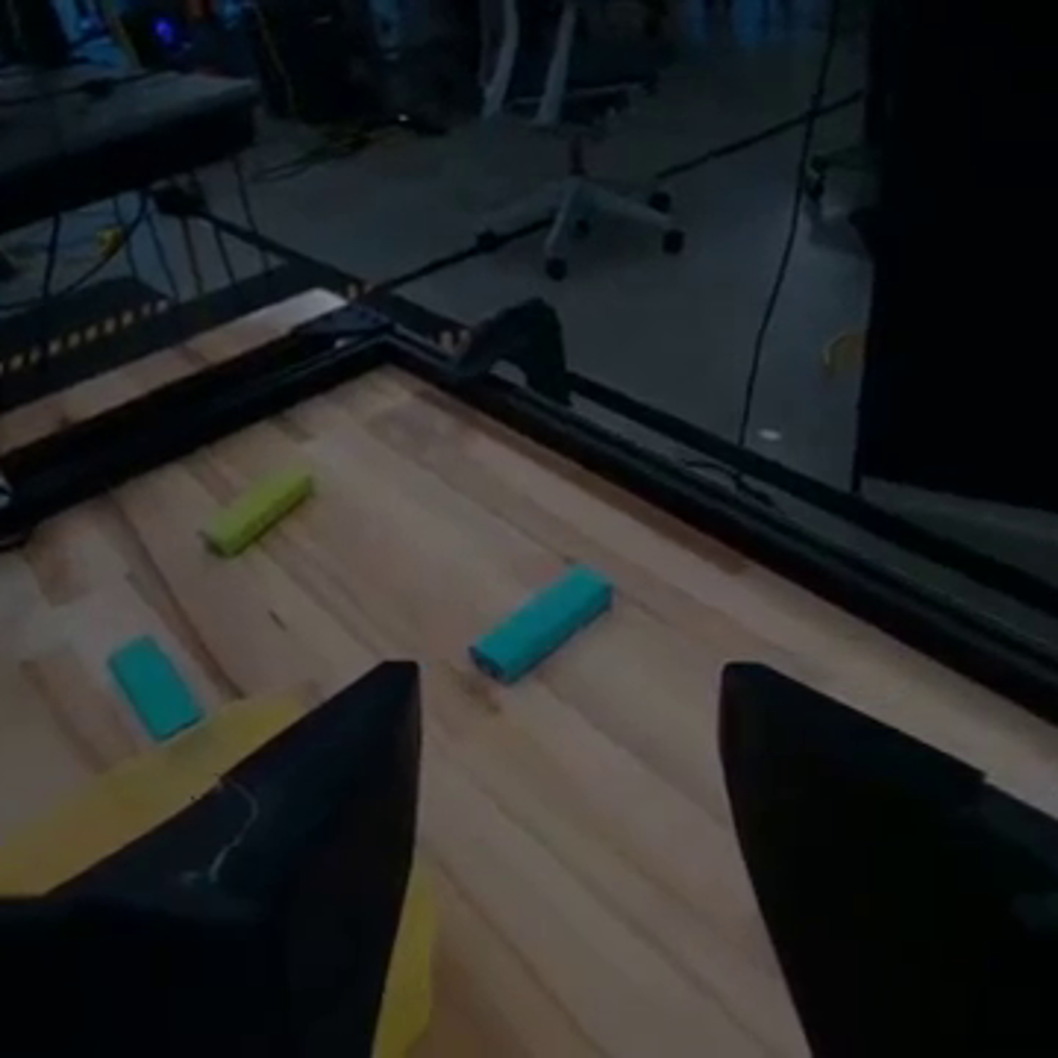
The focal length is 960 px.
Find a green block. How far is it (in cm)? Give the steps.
Pixel: (251, 515)
Endpoints: (211, 547), (305, 471)
Size in the image = √((305 - 211)² + (547 - 471)²) = 121 px
Real size ≈ 7.6 cm
Distance = focal length · real size / size in the image = 960 · 7.6 / 121 = 60.3 cm
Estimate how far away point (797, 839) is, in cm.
8.6
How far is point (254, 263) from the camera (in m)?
3.372
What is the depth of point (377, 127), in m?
4.561
